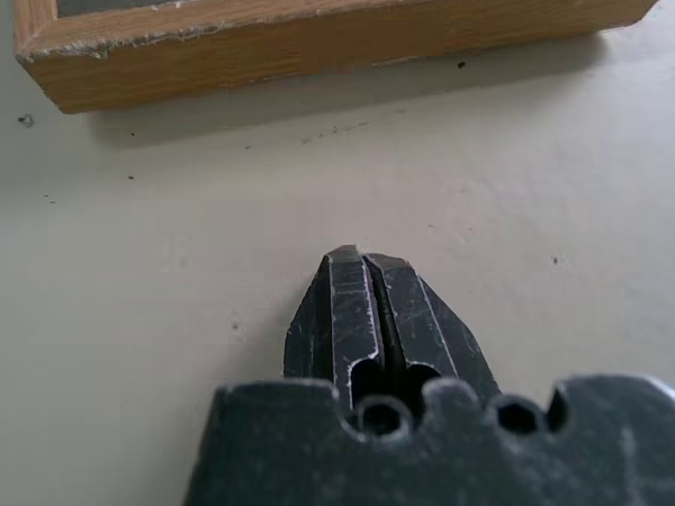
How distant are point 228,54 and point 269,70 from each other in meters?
0.013

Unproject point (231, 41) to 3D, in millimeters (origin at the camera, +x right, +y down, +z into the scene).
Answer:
(-27, -55, 114)

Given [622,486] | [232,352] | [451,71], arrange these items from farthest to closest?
[451,71], [232,352], [622,486]

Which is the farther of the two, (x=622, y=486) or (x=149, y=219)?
(x=149, y=219)

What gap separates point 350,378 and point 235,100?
10.0 centimetres

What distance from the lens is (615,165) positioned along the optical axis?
0.436 feet

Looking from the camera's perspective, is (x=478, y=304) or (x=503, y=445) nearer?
(x=503, y=445)

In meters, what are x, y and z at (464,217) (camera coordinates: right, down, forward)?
(0.035, -0.010, 0.123)

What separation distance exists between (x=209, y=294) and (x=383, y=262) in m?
0.045

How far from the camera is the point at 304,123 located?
0.131 metres

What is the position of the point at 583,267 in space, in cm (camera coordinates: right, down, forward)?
(6.6, 0.4, 12.0)

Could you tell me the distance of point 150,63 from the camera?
113 millimetres

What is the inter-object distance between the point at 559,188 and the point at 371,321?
88mm

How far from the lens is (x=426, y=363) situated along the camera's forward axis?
6.3 centimetres

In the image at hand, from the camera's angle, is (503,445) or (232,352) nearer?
(503,445)

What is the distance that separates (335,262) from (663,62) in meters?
0.139

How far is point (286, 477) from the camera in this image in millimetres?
50

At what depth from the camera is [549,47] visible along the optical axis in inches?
5.77

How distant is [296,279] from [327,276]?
0.029 metres

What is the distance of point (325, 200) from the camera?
12.3 cm

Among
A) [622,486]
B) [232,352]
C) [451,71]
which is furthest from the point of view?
[451,71]

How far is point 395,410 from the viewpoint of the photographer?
63 mm

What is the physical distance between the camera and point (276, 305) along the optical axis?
0.363 ft
